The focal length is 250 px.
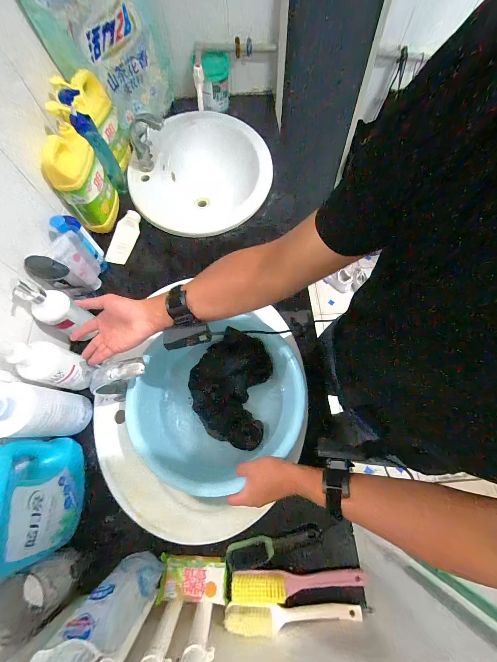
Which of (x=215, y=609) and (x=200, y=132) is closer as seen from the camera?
(x=215, y=609)

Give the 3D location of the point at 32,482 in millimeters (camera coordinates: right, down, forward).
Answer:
(-334, 235, 389)

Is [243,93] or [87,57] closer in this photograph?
[87,57]

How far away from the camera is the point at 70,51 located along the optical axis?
0.60 metres

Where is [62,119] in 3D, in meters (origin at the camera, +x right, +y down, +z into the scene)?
(-0.412, -0.471, 0.560)

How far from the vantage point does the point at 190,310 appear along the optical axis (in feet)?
1.30

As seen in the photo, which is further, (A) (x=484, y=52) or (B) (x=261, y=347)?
(B) (x=261, y=347)

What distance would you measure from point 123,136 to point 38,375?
0.74 meters

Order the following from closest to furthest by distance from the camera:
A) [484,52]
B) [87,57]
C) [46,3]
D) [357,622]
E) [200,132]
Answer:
[484,52], [357,622], [46,3], [87,57], [200,132]

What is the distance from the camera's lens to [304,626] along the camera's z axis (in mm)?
403

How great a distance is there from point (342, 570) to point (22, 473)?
0.56 m

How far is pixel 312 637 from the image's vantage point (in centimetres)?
38.4

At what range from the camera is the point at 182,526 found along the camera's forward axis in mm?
455

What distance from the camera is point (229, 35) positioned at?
40.99 inches

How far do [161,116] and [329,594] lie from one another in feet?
4.46

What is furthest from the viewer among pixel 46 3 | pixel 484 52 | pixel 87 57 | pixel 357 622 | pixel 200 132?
pixel 200 132

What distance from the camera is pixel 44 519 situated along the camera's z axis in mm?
394

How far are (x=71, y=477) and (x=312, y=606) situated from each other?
47.4 cm

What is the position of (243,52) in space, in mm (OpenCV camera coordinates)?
(-17, -955, 865)

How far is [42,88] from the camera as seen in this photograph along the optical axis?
0.58 meters

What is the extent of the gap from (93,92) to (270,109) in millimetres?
656

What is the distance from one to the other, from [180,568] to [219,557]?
0.07 m

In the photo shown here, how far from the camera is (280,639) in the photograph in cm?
38.3
